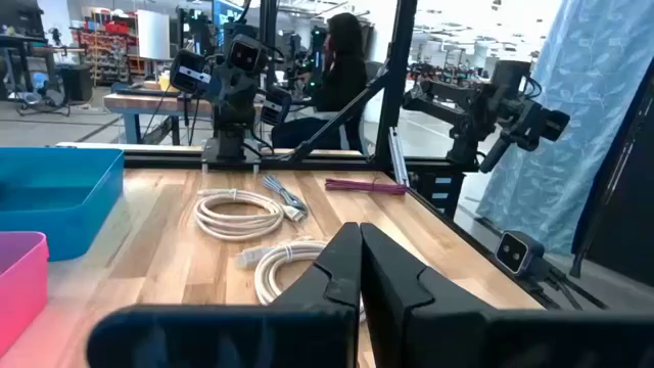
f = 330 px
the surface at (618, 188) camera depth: 191.1 centimetres.
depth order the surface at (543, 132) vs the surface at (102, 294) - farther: The surface at (543, 132).
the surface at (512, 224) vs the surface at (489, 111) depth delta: 157.9 centimetres.
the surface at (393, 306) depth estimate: 6.6 centimetres.
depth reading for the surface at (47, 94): 387.3 centimetres.
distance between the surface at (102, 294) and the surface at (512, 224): 259.5 centimetres.
